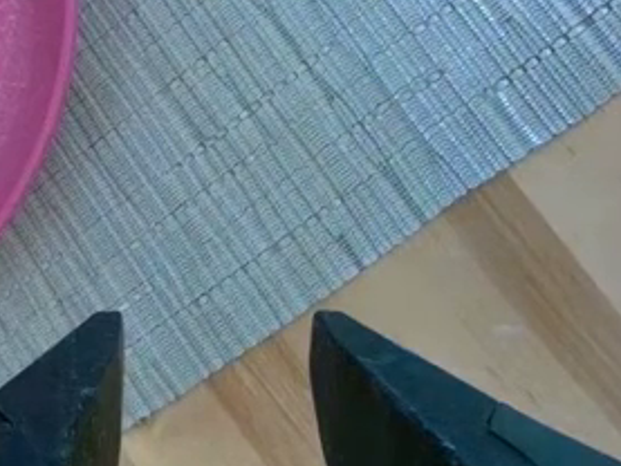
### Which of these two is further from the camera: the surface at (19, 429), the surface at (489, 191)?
The farther one is the surface at (489, 191).

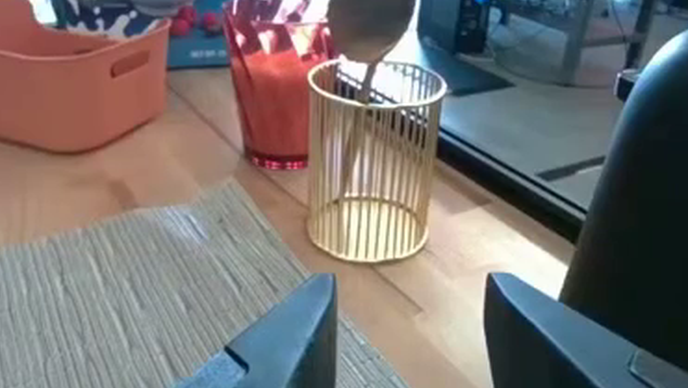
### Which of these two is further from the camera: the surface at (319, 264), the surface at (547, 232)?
The farther one is the surface at (547, 232).

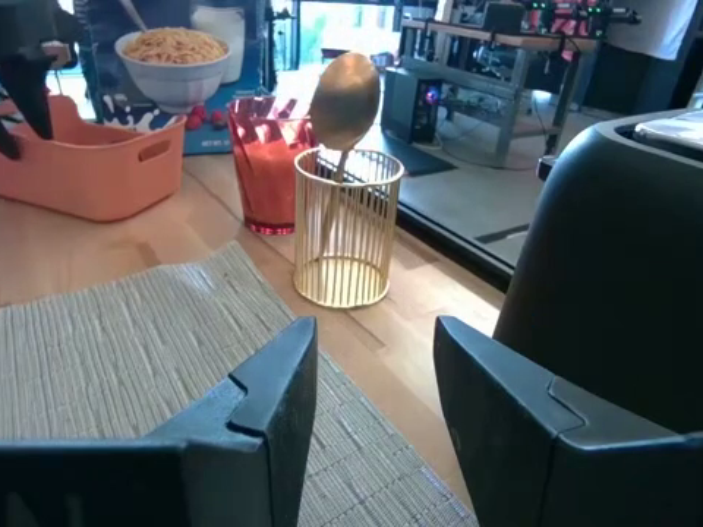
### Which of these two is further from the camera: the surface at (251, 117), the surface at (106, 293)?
The farther one is the surface at (251, 117).

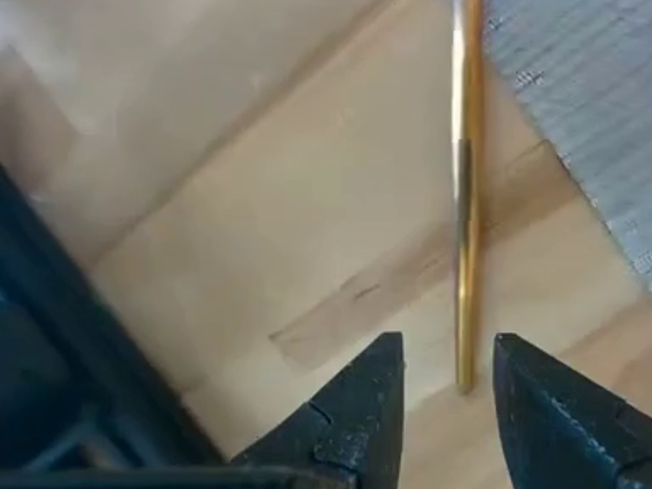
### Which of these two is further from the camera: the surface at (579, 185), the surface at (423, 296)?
The farther one is the surface at (423, 296).

